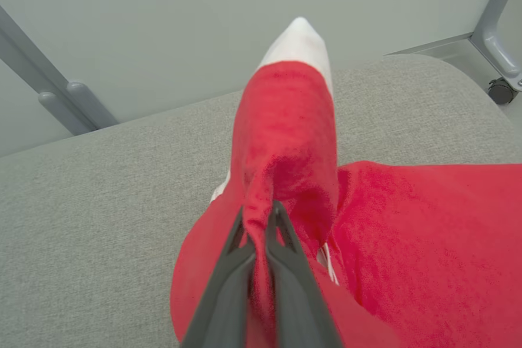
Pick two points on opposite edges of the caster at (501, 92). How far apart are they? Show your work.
Actual size ≈ 7.1 cm
Edge pixels: (490, 81), (511, 102)
Size in pixels = √((511 - 490)² + (102 - 81)²) = 30 px
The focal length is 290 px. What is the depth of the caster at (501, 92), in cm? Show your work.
Depth = focal length · actual size / size in pixels = 290 · 7.1 / 30 = 68.6 cm
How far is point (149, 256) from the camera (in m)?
0.24
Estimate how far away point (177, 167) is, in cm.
28.7
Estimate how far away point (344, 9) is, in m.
0.58
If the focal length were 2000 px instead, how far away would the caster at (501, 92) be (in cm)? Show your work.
Depth = focal length · actual size / size in pixels = 2000 · 7.1 / 30 = 473.3 cm
